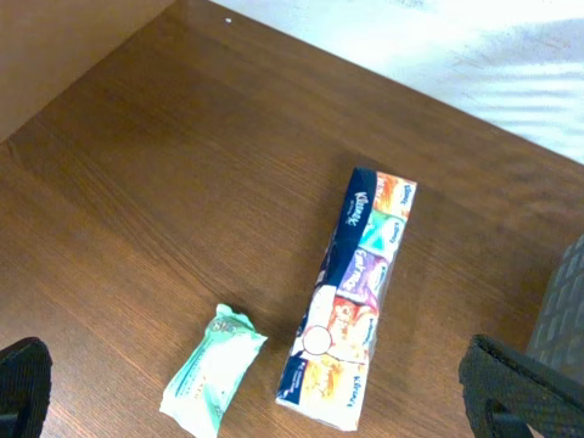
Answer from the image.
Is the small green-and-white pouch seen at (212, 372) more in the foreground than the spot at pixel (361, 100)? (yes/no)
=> yes
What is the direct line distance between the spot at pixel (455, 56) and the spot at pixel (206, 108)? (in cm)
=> 34.7 cm
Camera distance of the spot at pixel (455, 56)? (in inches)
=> 20.8 in
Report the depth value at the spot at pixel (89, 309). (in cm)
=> 43.1 cm
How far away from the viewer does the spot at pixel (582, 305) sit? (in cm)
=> 33.2 cm
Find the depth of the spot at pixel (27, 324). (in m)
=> 0.421 m
